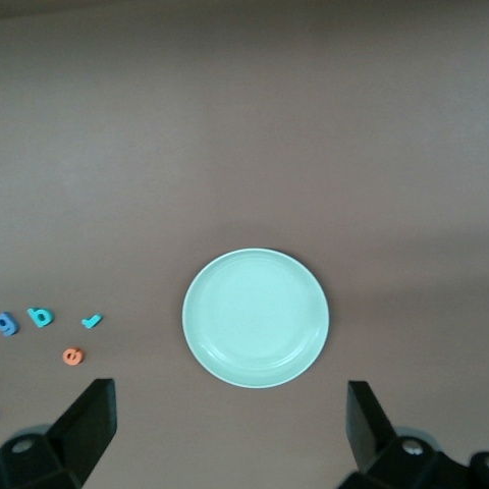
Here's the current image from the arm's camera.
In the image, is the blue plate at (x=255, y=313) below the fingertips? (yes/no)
No
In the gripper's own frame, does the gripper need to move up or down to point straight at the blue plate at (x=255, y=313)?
Down
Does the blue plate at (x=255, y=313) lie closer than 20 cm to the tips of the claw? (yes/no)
No
